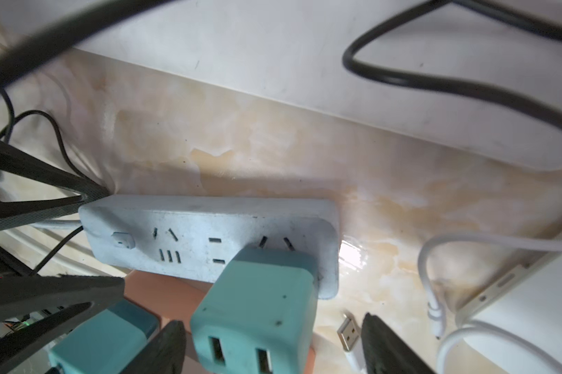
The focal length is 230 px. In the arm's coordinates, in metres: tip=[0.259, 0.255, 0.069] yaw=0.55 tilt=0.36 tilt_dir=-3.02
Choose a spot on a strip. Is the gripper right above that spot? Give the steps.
Strip: pixel (199, 223)
Going straight down, the gripper lands at: (274, 334)
Offset right in the picture ~ -0.054 m
Offset up in the picture ~ 0.026 m
Picture right, in the arm's axes = (cos(yaw), sin(yaw)) = (cos(0.55), sin(0.55)) = (0.853, 0.523)
Picture up, in the arm's axes = (-sin(yaw), cos(yaw)) = (-0.523, 0.853)
Move = offset right * picture right + offset up * picture up = -0.054 * (0.853, 0.523) + 0.026 * (-0.523, 0.853) = (-0.060, -0.006) m
New position = tip + move = (0.259, 0.255) + (-0.060, -0.006) = (0.199, 0.249) m
Distance to move = sqrt((-0.060)**2 + (-0.006)**2) = 0.060 m
Lined up (within 0.02 m)? 0.060 >= 0.02, so no
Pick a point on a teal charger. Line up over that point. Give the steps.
Teal charger: pixel (252, 305)
Going straight down, the gripper lands at: (274, 334)
Offset right in the picture ~ -0.006 m
Offset up in the picture ~ 0.017 m
Picture right, in the arm's axes = (cos(yaw), sin(yaw)) = (cos(0.55), sin(0.55)) = (0.853, 0.523)
Picture up, in the arm's axes = (-sin(yaw), cos(yaw)) = (-0.523, 0.853)
Move = offset right * picture right + offset up * picture up = -0.006 * (0.853, 0.523) + 0.017 * (-0.523, 0.853) = (-0.014, 0.011) m
New position = tip + move = (0.259, 0.255) + (-0.014, 0.011) = (0.245, 0.266) m
Distance to move = sqrt((-0.014)**2 + 0.011**2) = 0.018 m
Lined up before moving (within 0.02 m)? 0.018 < 0.02, so yes
